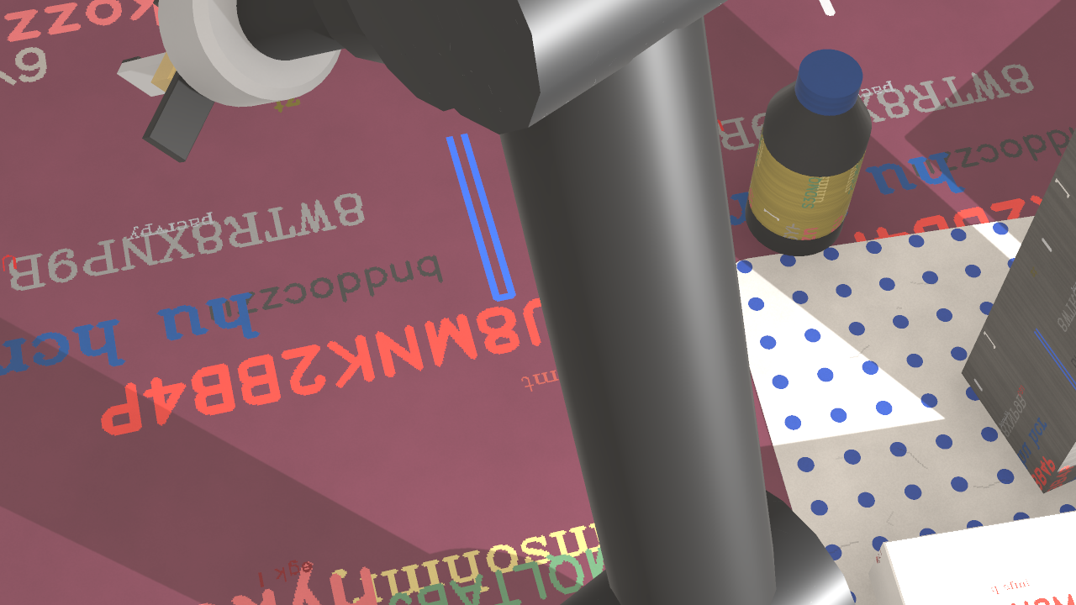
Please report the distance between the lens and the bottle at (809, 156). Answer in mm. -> About 804 millimetres
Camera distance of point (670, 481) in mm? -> About 503 millimetres
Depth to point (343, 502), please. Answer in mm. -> About 790 millimetres
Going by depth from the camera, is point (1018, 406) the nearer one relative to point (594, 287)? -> No
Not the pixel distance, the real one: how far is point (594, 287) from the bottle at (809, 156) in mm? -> About 376 millimetres
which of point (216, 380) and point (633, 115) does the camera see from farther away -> Point (216, 380)
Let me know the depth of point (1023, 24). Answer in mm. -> About 962 millimetres
